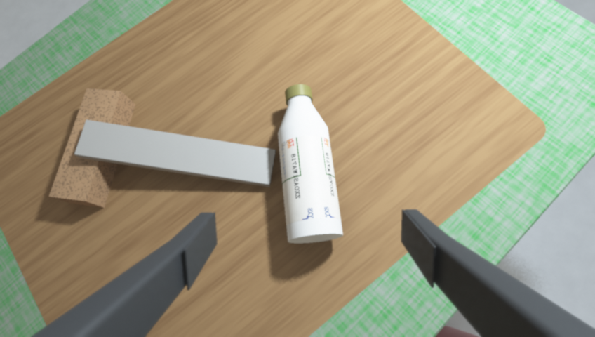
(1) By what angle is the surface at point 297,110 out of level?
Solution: about 24 deg
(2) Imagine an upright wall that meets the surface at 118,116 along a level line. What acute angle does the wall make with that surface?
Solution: about 0 deg
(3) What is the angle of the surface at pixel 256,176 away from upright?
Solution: about 80 deg
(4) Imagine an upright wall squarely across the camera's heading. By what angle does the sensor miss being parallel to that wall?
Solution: about 71 deg
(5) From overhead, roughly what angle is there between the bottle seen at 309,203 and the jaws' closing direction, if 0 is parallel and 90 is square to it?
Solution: about 85 deg
